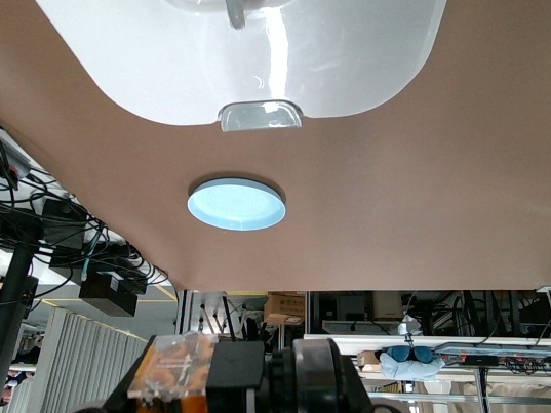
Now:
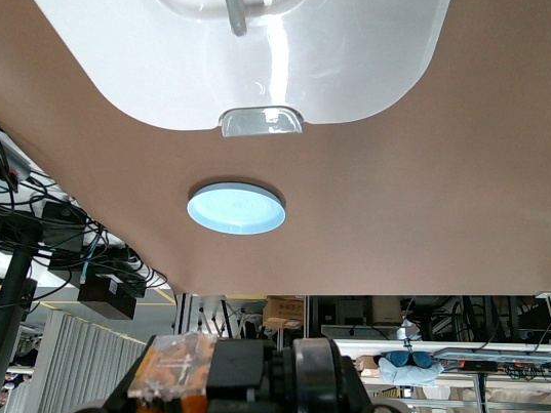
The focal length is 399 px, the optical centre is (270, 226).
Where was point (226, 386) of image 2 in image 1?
moved
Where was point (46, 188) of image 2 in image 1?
[46, 185]
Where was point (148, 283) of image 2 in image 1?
[149, 280]
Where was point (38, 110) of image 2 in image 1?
[37, 106]
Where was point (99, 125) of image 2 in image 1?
[98, 121]
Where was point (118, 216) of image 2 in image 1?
[118, 213]
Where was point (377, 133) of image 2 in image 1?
[377, 128]
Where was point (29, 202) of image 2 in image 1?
[29, 199]
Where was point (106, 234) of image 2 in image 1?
[106, 231]
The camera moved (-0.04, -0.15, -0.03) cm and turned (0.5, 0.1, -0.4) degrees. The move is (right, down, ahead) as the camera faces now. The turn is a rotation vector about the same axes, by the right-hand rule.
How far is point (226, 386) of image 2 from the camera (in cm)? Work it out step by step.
Match in image 1: it moved, so can't triangulate
Depth by eye ≈ 11.5 cm
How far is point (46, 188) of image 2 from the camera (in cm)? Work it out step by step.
Match in image 1: (46, 185)
Lens distortion: small
Without the rotation = (46, 185) rotated by (-0.5, -0.1, 0.4) degrees = (46, 187)
Shift in y = 187 - 188 = -1 px, too small to triangulate
Depth by eye ≈ 77.0 cm
